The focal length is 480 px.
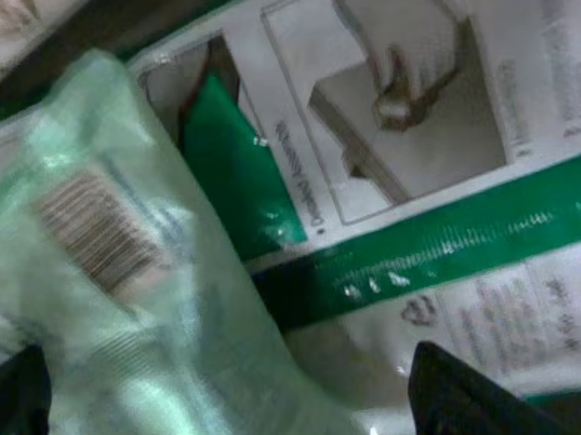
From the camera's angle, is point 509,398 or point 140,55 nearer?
point 509,398

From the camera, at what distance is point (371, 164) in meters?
0.110

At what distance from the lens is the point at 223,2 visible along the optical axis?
0.100m

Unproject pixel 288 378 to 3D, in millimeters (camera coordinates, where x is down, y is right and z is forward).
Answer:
(39, -1, 119)

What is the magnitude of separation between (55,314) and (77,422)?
2.5cm

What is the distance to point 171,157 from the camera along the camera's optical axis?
98 mm

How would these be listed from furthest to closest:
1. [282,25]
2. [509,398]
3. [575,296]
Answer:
[575,296] → [282,25] → [509,398]

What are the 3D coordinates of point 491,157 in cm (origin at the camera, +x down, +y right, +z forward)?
(-1.3, 4.4, 11.2)

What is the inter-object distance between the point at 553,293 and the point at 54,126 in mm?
124

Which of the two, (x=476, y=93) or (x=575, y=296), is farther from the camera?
(x=575, y=296)

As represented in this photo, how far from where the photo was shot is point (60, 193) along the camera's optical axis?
3.63 inches

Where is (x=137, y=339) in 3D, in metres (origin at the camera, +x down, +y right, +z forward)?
(0.025, -0.032, 0.097)

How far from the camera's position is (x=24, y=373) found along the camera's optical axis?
80 millimetres

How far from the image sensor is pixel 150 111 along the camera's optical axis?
0.324 ft

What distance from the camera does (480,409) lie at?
7.6 centimetres

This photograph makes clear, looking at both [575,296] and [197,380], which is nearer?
[197,380]

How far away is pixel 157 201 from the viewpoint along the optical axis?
95 mm

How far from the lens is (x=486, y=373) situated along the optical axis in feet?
0.438

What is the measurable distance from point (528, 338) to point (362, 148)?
0.067 m

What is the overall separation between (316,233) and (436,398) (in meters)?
0.043

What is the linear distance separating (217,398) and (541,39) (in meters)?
0.101

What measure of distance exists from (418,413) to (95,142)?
0.270 ft

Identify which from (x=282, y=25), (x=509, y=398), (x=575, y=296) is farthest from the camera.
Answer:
(x=575, y=296)
